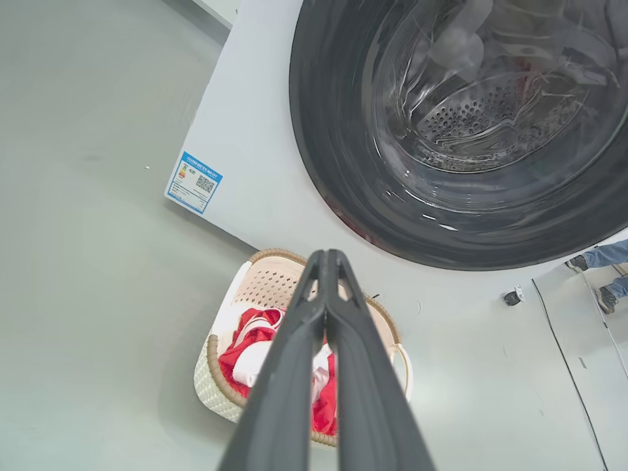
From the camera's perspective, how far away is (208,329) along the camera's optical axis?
51.2 centimetres

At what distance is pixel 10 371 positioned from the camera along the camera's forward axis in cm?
35.2

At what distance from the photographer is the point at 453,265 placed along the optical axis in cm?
49.6

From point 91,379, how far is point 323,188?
39.6 centimetres

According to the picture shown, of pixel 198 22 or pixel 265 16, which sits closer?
pixel 265 16

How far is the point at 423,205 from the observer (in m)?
0.47

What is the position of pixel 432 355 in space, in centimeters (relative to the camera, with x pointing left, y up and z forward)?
(-30.2, -30.5, 77.6)

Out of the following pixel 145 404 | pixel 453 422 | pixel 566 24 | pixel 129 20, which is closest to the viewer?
pixel 566 24

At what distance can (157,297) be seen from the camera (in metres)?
0.50

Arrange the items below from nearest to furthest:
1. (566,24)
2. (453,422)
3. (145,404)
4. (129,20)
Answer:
1. (566,24)
2. (145,404)
3. (453,422)
4. (129,20)

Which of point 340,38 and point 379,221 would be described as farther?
point 379,221

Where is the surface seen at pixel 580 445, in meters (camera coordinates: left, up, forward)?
(-0.874, -0.689, 0.928)

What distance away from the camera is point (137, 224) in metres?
0.55

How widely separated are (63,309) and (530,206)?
66.7 centimetres

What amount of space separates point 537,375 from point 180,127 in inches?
52.33

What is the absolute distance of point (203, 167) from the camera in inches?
20.28

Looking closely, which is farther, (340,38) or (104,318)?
(104,318)

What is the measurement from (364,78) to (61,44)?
28.60 inches

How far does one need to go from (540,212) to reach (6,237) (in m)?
0.75

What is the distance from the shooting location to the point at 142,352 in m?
0.44

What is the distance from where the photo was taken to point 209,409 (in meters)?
0.45

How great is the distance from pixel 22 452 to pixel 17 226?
302 millimetres

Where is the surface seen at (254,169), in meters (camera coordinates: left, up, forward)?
(0.090, 0.102, 0.495)
